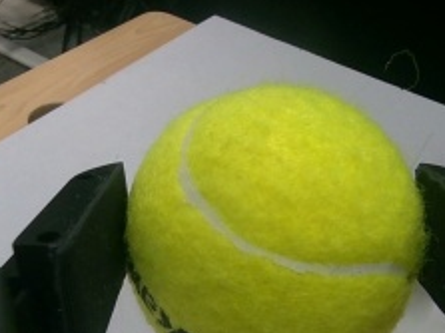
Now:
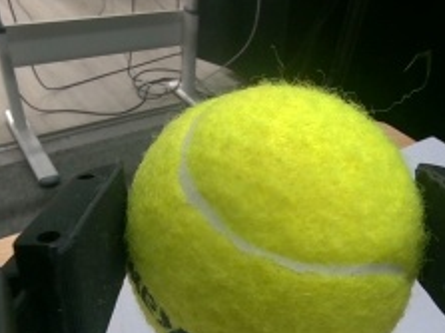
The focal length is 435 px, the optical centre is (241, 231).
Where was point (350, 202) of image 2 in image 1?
moved
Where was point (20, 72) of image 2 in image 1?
out of view
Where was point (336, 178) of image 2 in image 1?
moved
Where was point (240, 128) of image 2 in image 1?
moved
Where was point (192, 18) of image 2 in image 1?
out of view
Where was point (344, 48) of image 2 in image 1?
out of view
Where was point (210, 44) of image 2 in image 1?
out of view
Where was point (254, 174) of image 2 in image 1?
moved
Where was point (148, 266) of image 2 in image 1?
on the gripper
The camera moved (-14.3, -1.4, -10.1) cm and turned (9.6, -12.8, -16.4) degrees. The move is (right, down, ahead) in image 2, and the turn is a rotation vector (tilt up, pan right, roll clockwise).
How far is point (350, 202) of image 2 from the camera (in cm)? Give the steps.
In image 1: it moved, so can't triangulate
Depth by eye ≈ 6.5 cm
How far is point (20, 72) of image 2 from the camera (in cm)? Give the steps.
In image 1: out of view, so can't triangulate
Depth by eye ≈ 208.8 cm
